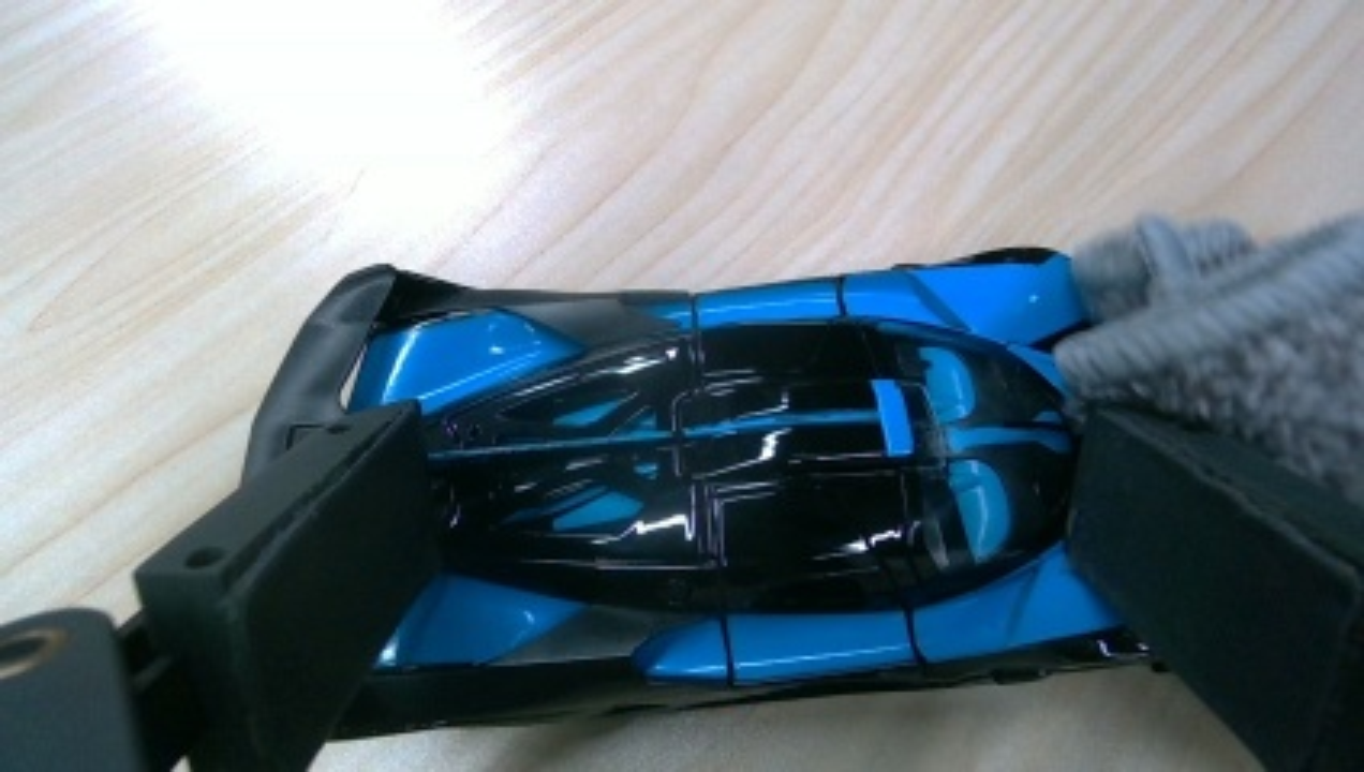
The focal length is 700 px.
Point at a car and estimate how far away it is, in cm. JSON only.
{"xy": [754, 468], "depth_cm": 9.3}
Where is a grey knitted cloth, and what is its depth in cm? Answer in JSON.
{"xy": [1224, 345], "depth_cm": 7.7}
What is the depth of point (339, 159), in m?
0.167
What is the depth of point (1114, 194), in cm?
15.5
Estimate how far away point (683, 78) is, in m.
0.177
